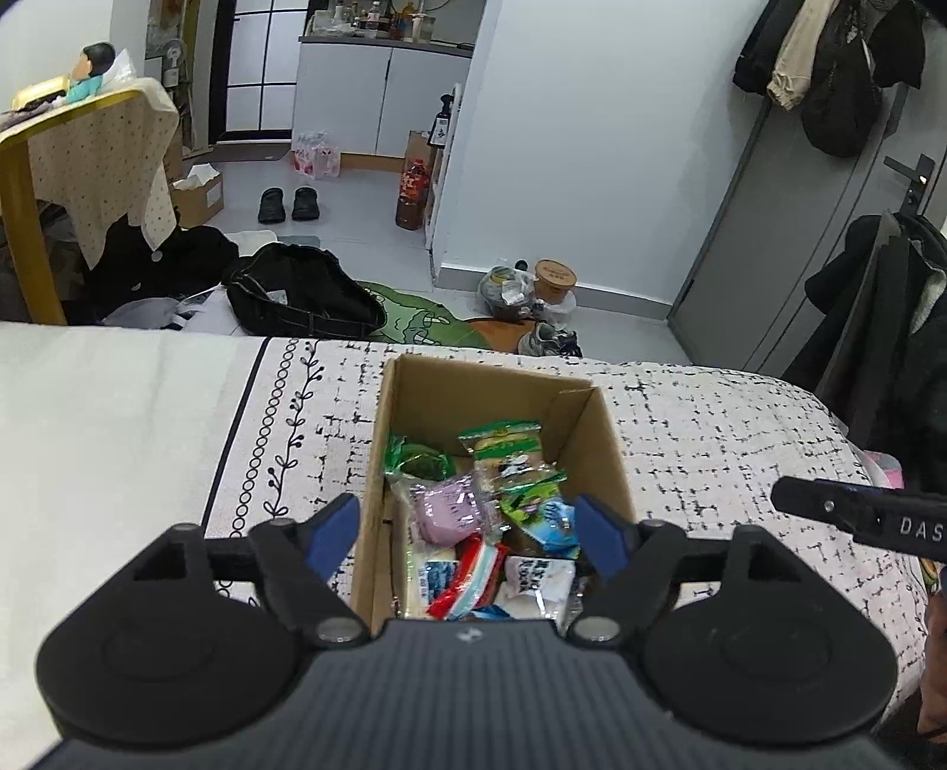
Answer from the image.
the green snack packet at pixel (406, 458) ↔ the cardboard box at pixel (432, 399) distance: 47 millimeters
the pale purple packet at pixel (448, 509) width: 39 millimeters
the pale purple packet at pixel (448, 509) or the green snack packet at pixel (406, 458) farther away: The green snack packet
